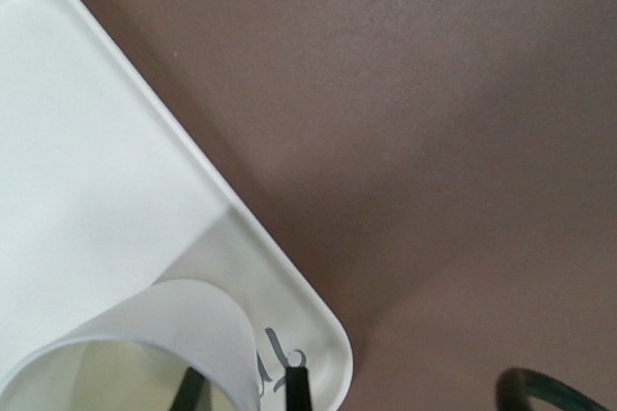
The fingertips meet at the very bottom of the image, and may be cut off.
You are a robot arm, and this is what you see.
up-down alignment to the tray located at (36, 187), tool frame (cm; count down as positive)	-6.5
fingertip-to-tray lateral offset (cm; positive means right)	-8.8
approach-axis distance from the gripper tips to the tray (cm)	4.9
the white cup located at (108, 376) left or right of hand	left
the white cup located at (108, 376) forward separation from the fingertips along the gripper's axis (cm)	2.8
